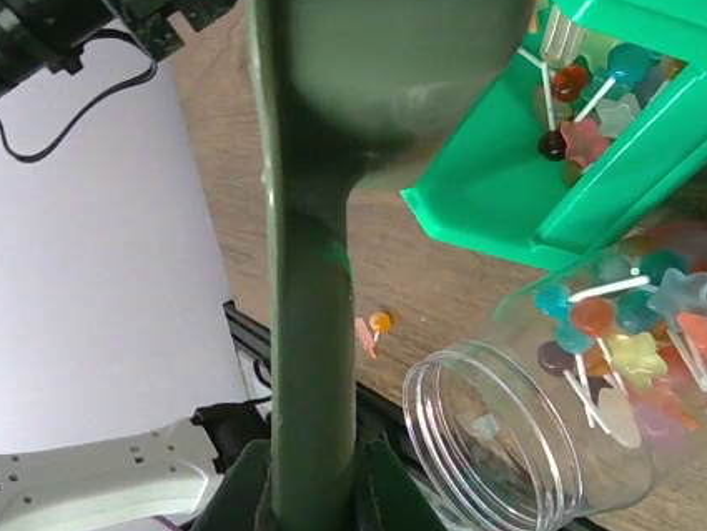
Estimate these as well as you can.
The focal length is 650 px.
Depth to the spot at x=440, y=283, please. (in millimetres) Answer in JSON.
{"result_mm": 417}

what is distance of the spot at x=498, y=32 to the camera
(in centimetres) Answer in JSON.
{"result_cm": 7.0}

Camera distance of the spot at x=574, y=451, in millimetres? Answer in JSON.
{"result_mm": 183}

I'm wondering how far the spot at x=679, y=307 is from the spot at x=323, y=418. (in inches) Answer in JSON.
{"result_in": 6.9}

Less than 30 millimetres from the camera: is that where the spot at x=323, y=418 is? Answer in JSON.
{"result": false}

